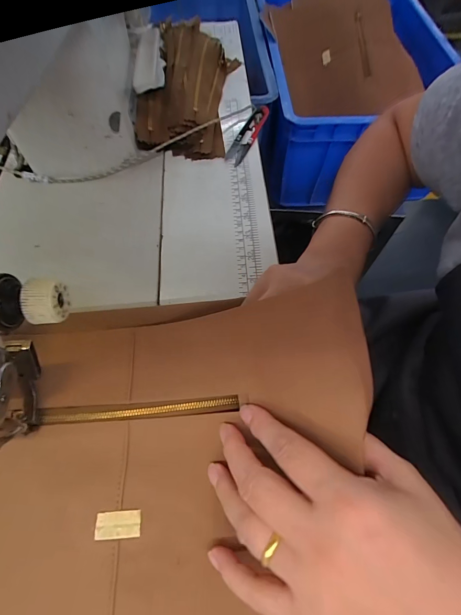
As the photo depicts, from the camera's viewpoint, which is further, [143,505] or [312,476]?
[143,505]

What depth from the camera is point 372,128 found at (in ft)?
1.158

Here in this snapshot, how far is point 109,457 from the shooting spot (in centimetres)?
21.9

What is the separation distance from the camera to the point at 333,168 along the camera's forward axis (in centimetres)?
60.4

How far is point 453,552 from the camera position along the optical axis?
0.486 feet

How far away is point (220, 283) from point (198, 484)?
16.0 centimetres

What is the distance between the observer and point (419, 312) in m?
0.416

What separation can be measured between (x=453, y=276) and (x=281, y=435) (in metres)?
0.195

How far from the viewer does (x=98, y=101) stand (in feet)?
0.950

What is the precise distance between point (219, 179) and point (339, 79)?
0.530 meters

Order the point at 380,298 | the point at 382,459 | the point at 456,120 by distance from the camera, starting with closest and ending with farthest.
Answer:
the point at 382,459 < the point at 456,120 < the point at 380,298

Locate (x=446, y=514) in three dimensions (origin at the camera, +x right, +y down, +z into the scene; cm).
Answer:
(10.9, 10.5, 16.0)

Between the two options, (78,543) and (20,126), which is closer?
(78,543)

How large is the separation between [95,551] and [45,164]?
0.350 metres

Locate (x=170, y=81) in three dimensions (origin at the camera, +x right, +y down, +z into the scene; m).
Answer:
(-0.075, -0.283, 0.397)

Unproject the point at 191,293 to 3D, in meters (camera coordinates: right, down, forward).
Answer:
(-0.035, -0.012, 0.282)

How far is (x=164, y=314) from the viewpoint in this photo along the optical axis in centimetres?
26.7

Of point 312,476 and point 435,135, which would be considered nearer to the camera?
point 312,476

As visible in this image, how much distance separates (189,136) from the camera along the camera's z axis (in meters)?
0.363

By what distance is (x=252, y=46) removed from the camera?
1.442 feet

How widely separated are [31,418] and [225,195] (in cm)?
26.6

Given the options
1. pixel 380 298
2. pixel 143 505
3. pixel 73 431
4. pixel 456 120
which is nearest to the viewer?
pixel 143 505

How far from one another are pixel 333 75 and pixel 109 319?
69.2cm
